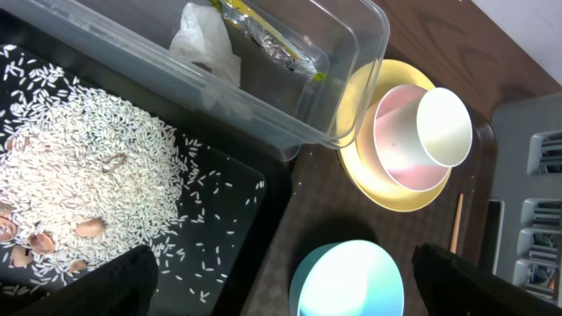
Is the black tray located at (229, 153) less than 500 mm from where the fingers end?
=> yep
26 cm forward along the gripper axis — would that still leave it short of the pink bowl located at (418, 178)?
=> nope
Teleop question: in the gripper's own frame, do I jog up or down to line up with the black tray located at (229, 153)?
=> To aim directly at the black tray located at (229, 153), the end effector must shift, in its own frame, down.
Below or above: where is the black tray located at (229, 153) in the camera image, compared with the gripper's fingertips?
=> In the camera image, the black tray located at (229, 153) is above the gripper's fingertips.
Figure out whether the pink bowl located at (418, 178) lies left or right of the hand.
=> From the hand's current position, the pink bowl located at (418, 178) is to the right.
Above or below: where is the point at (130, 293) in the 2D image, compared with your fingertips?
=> The point at (130, 293) appears below the fingertips in the 2D image.
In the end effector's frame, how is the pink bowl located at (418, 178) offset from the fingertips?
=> In the end effector's own frame, reaching the pink bowl located at (418, 178) takes a move of 149 mm to the right, 84 mm down and 200 mm forward.
